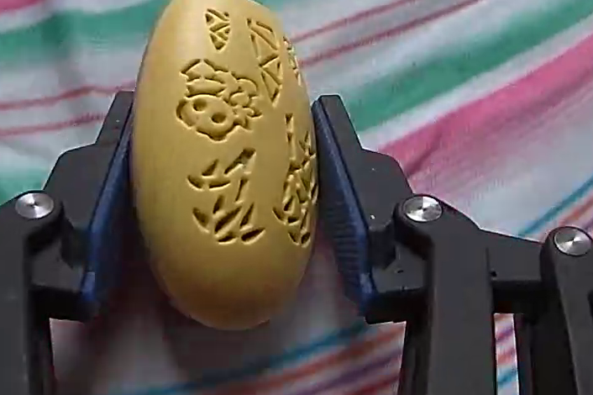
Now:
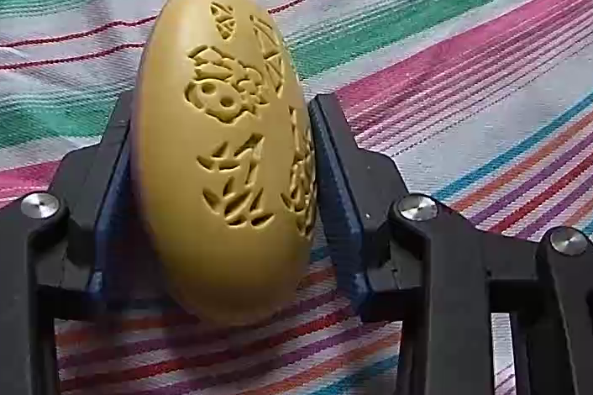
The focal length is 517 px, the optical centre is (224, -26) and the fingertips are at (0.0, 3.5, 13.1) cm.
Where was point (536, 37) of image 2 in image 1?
[544, 108]
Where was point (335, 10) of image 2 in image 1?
[331, 79]
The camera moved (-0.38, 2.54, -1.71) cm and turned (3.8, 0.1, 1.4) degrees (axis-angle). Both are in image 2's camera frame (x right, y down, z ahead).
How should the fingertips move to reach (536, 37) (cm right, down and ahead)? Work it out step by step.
Same point in image 1: (544, 108)
Lens distortion: too large to triangulate
Depth ≈ 14.2 cm
Right of the camera ≈ 9.9 cm
Down from the camera ≈ 2.0 cm
Offset = (right, down, depth) - fingertips = (9.9, 2.0, 14.2) - (0.0, 3.5, 13.1) = (9.9, -1.5, 1.1) cm
Between the fingers? no
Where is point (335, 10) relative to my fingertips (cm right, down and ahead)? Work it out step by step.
Same point in image 1: (331, 79)
Lens distortion: small
Corrected for the turn = (331, 79) rotated by (-3.8, -0.1, -1.4) degrees = (335, 112)
Parallax in y = 112 - 10 = 102 px
Pixels from centre = 112 - (-26) = 138 px
Depth = (focal length × move down - pixels from centre × move ahead) / parallax = (517 × 2.54 - 138 × (-1.71)) / 102 = (1313.18 - (-235.98)) / 102 = 1549.16 / 102 = 15.2 cm
Right of the camera = (x - centre x) × depth / focal length = (335 - 224) × 15.2 / 517 = 3.3 cm
Down from the camera = (y - centre y) × depth / focal length = (10 - (-26)) × 15.2 / 517 = 1.1 cm
Offset = (right, down, depth) - fingertips = (3.3, 1.1, 15.2) - (0.0, 3.5, 13.1) = (3.3, -2.4, 2.1) cm
Between the fingers? no
